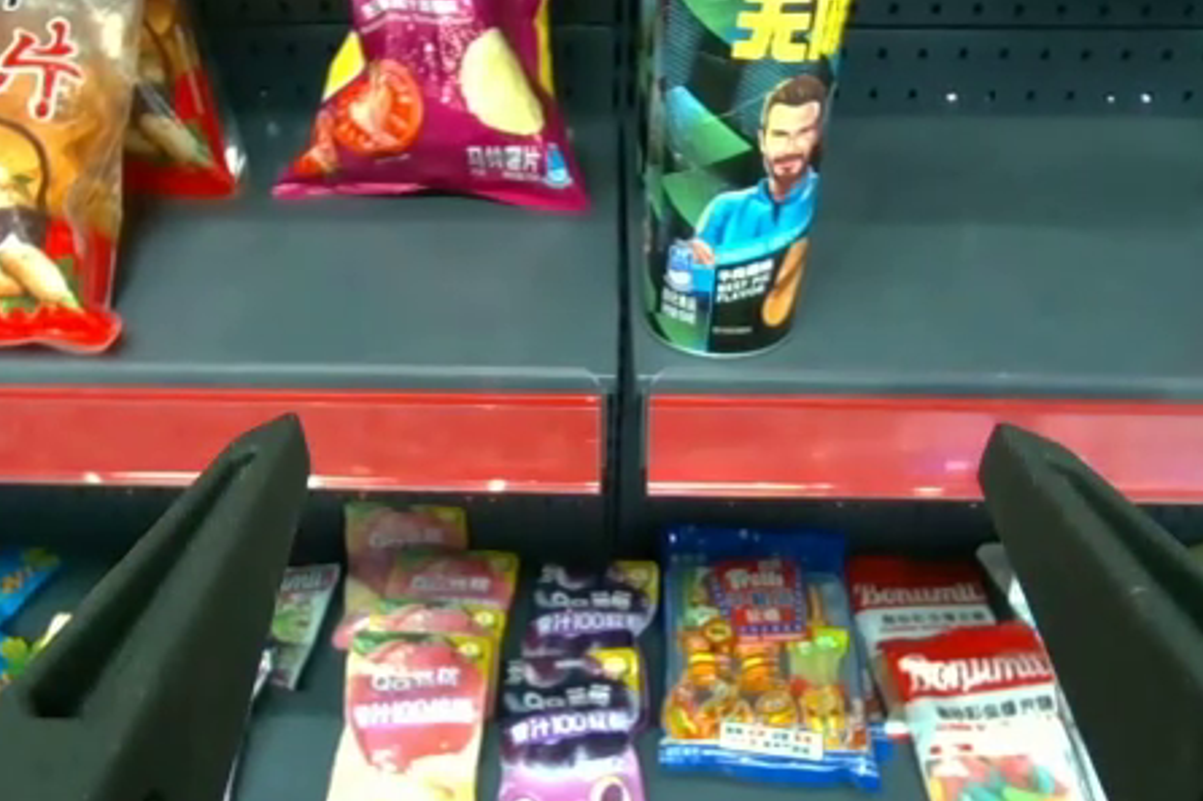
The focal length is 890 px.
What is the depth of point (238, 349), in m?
0.368
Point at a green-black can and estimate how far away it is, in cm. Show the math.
Position in the image: (735, 165)
Edge pixels: (646, 172), (818, 172)
Span in pixels = 818 − 646 = 172 px
Real span ≈ 6.4 cm
Depth = focal length × real span / span in pixels = 890 × 6.4 / 172 = 33.1 cm
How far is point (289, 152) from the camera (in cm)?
51.9
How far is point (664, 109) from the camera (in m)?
0.315
